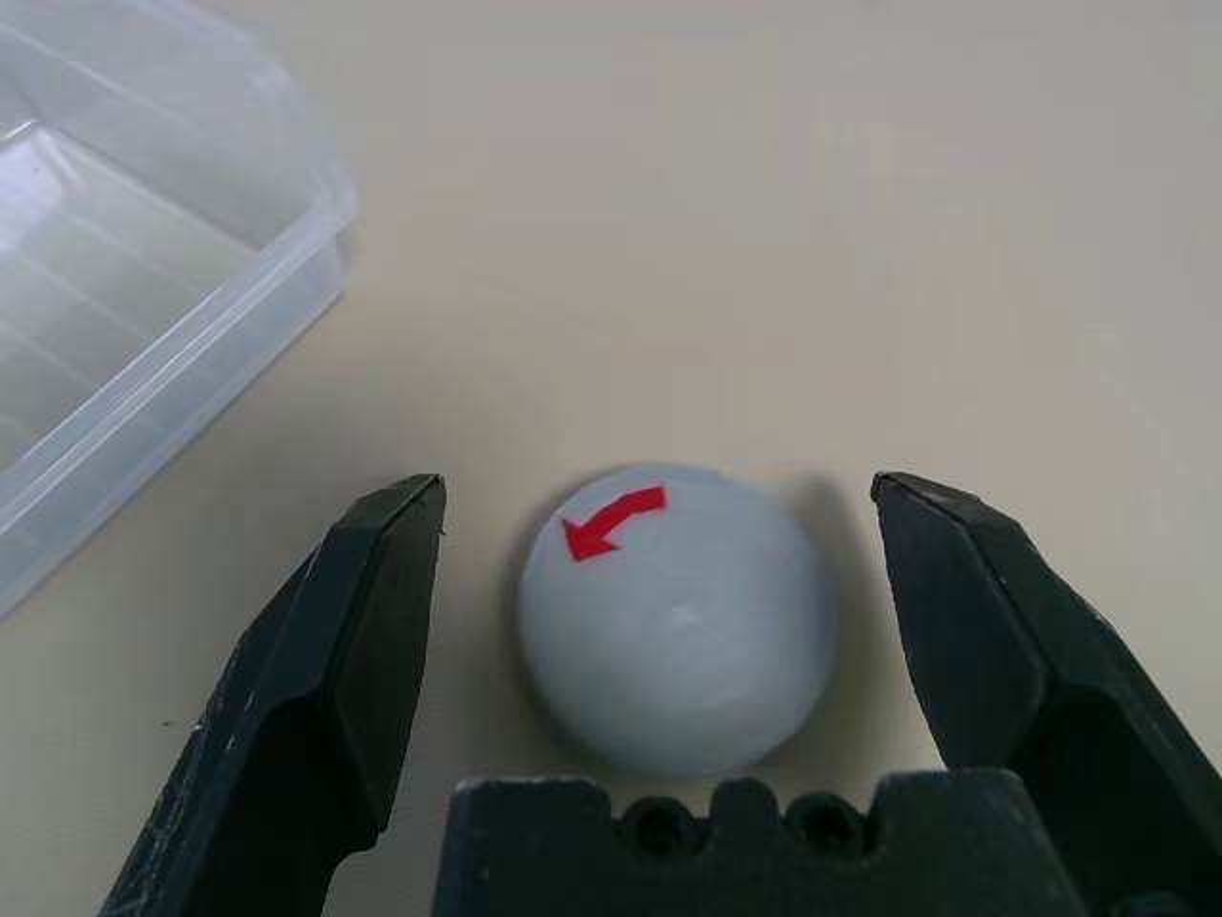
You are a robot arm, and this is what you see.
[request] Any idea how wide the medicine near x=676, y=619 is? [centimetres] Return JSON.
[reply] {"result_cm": 5.1}
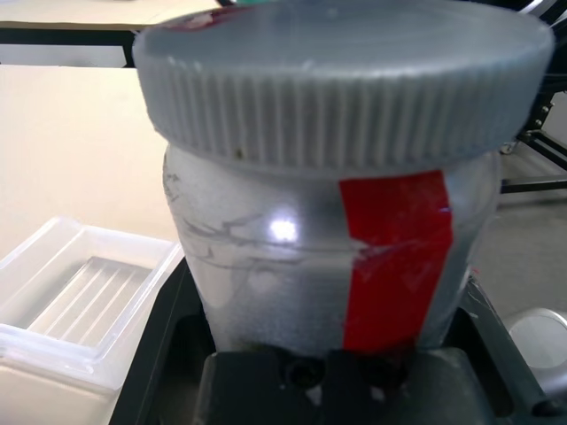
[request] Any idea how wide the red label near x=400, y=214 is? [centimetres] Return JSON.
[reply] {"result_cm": 1.5}
